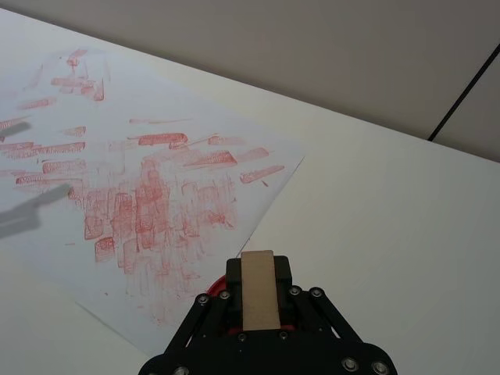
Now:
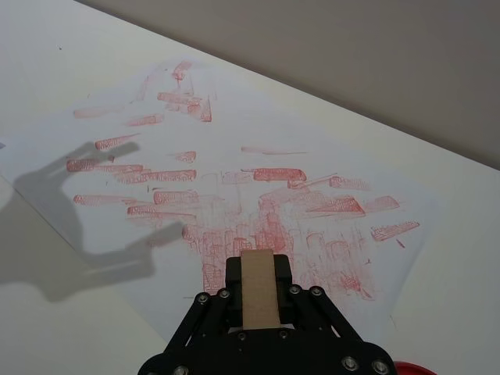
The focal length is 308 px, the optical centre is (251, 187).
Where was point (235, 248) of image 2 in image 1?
[116, 201]
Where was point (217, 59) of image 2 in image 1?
[114, 45]
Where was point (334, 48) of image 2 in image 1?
[211, 26]
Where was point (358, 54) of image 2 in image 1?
[232, 29]
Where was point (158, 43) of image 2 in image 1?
[55, 33]
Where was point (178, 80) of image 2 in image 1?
[73, 66]
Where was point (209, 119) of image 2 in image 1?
[102, 98]
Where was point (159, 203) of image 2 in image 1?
[48, 172]
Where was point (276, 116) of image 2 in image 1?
[166, 90]
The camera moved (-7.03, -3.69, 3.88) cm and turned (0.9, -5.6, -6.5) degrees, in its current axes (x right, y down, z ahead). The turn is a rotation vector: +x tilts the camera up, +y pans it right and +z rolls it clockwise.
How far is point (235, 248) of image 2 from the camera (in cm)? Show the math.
Match in image 1: (116, 201)
Lens distortion: small
With the camera's turn undone = (116, 201) rotated by (-0.9, 5.6, 6.5) degrees = (149, 192)
Parallax in x = 149 - 235 = -86 px
Pixels from centre = 149 - 251 = -102 px
Depth = (focal length * move right - pixels from centre * move ahead) / parallax = (308 * (-7.03) - (-102) * 3.88) / (-86) = (-2165.24 - (-395.76)) / (-86) = -1769.48 / (-86) = 20.6 cm
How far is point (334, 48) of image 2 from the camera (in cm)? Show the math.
Match in image 1: (211, 26)
Lens distortion: small
With the camera's turn undone = (211, 26) rotated by (-0.9, 5.6, 6.5) degrees = (259, 31)
Parallax in x = 259 - 334 = -75 px
Pixels from centre = 259 - 251 = 8 px
Depth = (focal length * move right - pixels from centre * move ahead) / parallax = (308 * (-7.03) - 8 * 3.88) / (-75) = (-2165.24 - 31.04) / (-75) = -2196.28 / (-75) = 29.3 cm
